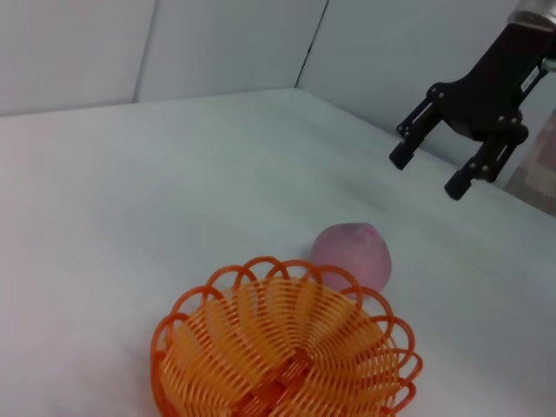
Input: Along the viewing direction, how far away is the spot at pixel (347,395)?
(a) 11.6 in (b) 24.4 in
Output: a
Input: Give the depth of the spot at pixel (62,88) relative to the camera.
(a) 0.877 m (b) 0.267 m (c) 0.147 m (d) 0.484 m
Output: d
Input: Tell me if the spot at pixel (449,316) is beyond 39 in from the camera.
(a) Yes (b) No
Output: b
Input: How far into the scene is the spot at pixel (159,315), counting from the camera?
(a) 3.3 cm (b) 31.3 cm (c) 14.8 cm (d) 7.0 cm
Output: b
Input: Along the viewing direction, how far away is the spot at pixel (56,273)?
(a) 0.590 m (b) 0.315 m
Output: b
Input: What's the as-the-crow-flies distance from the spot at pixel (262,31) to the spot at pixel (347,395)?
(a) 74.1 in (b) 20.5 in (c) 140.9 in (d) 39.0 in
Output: b
